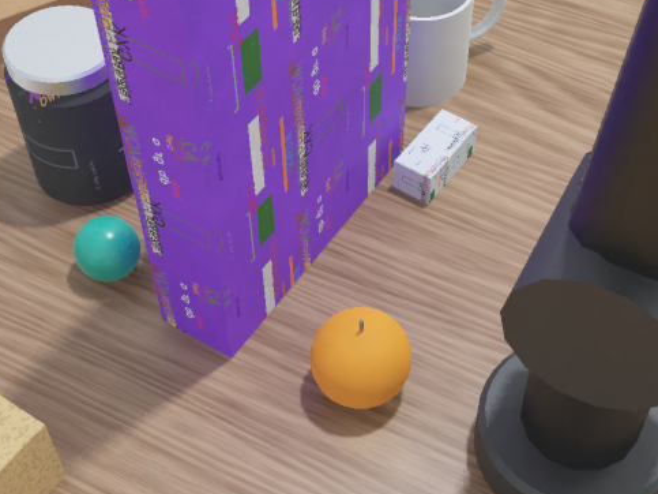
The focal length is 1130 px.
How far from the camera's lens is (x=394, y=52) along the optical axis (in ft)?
2.391

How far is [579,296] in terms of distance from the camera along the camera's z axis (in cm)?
49.1

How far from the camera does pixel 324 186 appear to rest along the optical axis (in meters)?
0.725

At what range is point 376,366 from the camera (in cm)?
65.2

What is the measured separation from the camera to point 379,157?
2.578ft

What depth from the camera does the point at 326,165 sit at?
2.338ft

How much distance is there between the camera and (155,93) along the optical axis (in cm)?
55.8

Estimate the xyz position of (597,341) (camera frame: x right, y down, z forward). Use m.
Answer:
(0.122, 0.043, 0.507)

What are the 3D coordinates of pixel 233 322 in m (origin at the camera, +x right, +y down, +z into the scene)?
(-0.058, 0.046, 0.694)

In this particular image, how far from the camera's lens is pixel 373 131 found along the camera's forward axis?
757 mm

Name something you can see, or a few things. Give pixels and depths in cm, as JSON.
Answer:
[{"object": "ball", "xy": [106, 249], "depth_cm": 72.4}, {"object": "jar", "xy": [66, 105], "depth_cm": 71.8}]
